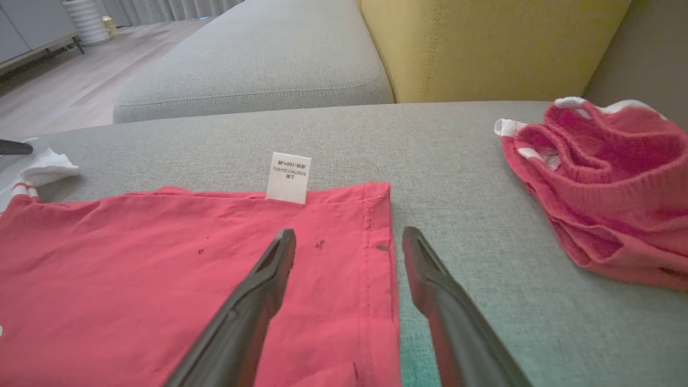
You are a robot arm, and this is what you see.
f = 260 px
width across the white label = 3 cm.
the yellow cushion z distance from camera = 38 cm.
depth at the white label = 18 cm.
distance from the seat to the yellow cushion = 30 cm.
